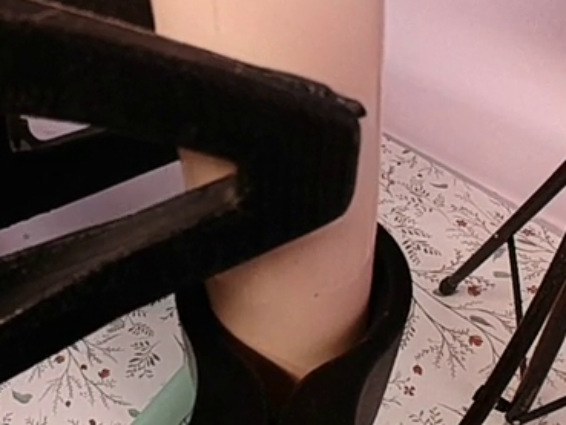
Work out how far point (250, 304) is from the camera's viewpoint. Measure in cm.
Answer:
8.7 centimetres
Compute the depth difference, point (407, 201) minus point (497, 8). Measure in cm.
Answer:
9.3 centimetres
i need the depth for point (229, 416)
Measure in cm.
Answer:
7.7 centimetres
Given point (562, 71) and point (249, 286), return the one farther from the camera.
Answer:
Point (562, 71)
Based on this photo, what's the distance between point (229, 416) and point (249, 286)? Measure in cm.
Answer:
2.1 centimetres
What's the range from the camera to point (453, 183)? Measure in cm.
Answer:
74.3 centimetres
Kindly provide the distance between point (497, 8) and point (562, 71). Measure in cm.
Answer:
12.0 centimetres
